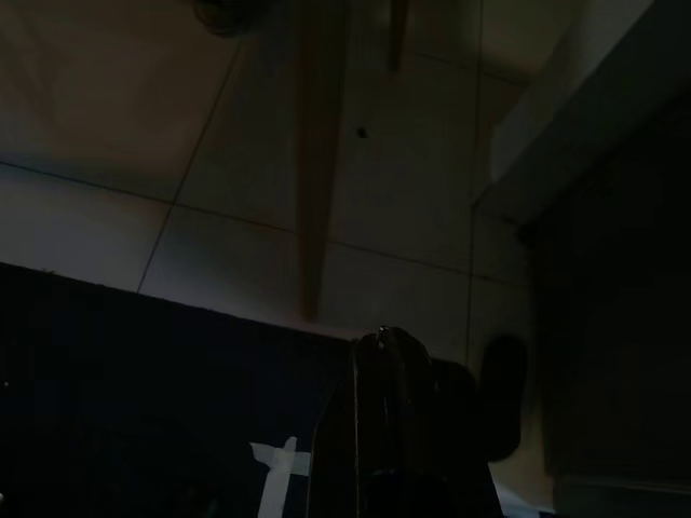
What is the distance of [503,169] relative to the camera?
0.80 metres

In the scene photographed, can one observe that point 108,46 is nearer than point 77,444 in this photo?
No

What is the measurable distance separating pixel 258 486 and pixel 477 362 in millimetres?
414

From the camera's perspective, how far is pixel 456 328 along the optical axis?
78.6cm

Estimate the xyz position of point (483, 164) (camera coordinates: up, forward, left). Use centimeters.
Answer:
(19.0, 93.1, -29.1)

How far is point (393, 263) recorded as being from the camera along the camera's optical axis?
818mm

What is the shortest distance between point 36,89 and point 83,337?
535 mm

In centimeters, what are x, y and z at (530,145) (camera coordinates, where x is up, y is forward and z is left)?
(18.2, 72.9, -30.8)

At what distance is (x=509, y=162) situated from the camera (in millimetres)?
788

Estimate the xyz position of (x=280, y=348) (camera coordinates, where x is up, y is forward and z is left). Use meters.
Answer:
(-0.157, 0.723, 0.111)

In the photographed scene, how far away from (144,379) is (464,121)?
824 millimetres

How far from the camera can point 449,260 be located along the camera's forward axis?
2.769 feet

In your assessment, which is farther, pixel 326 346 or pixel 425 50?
pixel 425 50

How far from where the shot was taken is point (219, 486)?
0.64 metres

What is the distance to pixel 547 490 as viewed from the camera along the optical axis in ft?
2.35

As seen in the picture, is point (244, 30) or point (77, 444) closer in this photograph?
point (77, 444)

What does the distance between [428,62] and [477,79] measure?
127 millimetres

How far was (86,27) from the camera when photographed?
92.0cm

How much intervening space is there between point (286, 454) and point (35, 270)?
51.0cm

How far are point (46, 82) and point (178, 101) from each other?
259mm

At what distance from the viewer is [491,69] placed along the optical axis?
106.4 cm
